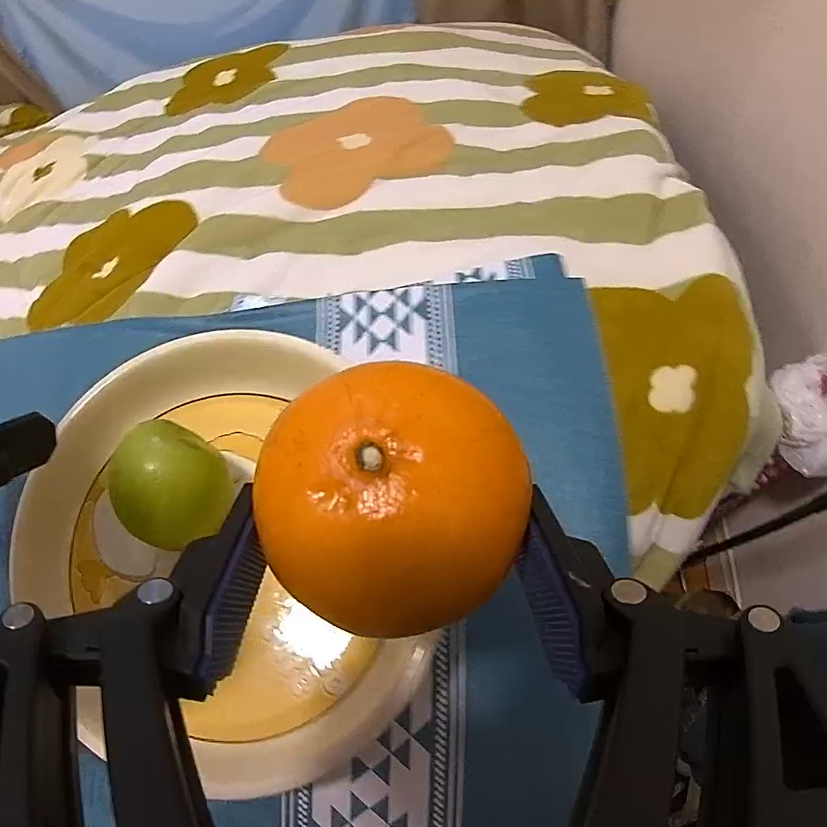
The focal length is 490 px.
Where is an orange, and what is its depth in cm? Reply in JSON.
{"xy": [393, 485], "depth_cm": 8.4}
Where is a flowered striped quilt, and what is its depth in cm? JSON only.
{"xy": [388, 157], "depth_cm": 64.3}
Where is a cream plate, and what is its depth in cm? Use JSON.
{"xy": [308, 695], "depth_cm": 15.7}
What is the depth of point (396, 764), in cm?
14.3
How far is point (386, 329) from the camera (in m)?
0.25
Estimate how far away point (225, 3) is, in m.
1.04
